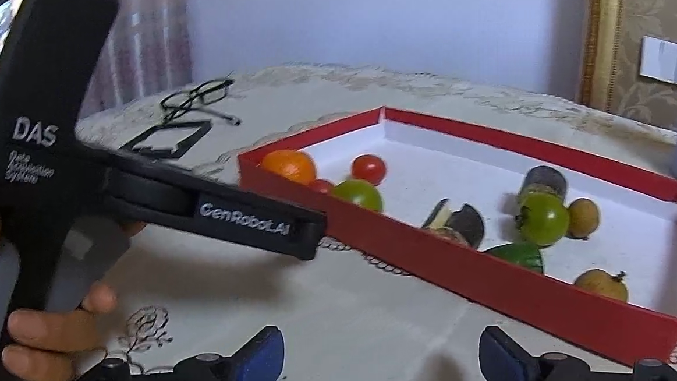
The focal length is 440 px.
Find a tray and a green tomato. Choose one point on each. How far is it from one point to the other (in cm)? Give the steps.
Tray: at (650, 235), depth ~ 28.6 cm
Green tomato: at (353, 190), depth ~ 27.6 cm
Difference in the image plane ~ 22.5 cm
Depth difference = 28.6 - 27.6 = 1.0 cm
Straight-line distance = sqrt(difference in the image plane**2 + depth difference**2) = sqrt(22.5**2 + 1.0**2) = 22.5 cm
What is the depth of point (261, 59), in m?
1.245
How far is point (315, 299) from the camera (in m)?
0.230
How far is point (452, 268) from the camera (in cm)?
22.5
